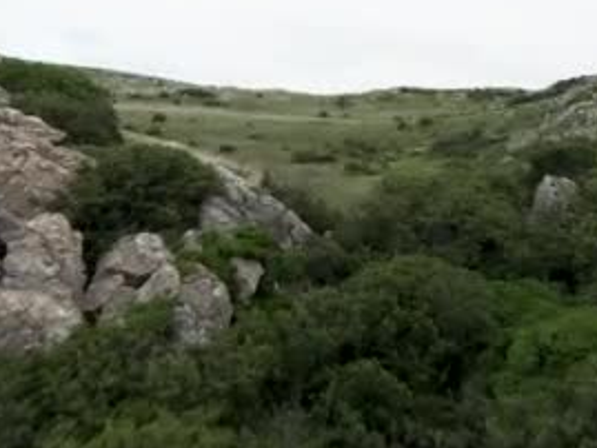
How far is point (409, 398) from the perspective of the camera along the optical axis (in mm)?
18434

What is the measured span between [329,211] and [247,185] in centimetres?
335

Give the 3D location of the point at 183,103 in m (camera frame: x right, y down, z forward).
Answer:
(-9.75, -10.28, 72.08)

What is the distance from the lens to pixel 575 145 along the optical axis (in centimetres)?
3550

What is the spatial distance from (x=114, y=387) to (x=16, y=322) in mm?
4381

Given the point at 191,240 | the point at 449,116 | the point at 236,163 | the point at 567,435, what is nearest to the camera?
the point at 567,435

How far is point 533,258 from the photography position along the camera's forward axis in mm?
24090

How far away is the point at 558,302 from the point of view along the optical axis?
2173 centimetres

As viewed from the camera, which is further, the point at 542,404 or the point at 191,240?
the point at 191,240

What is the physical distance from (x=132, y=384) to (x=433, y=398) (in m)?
6.70

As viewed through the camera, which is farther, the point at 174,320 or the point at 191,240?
the point at 191,240

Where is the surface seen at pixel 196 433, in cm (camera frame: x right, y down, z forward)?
(-178, 369, 1468)

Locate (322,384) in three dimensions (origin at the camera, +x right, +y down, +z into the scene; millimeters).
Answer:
(580, 3741, 19295)

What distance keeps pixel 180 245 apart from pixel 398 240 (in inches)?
263

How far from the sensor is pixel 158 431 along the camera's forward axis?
1408 cm

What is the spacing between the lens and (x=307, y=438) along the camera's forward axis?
1737 centimetres

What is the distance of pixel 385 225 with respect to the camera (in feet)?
87.6

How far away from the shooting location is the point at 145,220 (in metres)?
25.6

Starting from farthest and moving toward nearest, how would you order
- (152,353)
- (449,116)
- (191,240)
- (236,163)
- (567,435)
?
(449,116), (236,163), (191,240), (152,353), (567,435)

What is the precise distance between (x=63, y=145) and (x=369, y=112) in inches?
1934

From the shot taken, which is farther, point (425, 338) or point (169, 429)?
point (425, 338)

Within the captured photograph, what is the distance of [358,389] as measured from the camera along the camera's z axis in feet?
60.7

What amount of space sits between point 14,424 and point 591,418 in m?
11.3
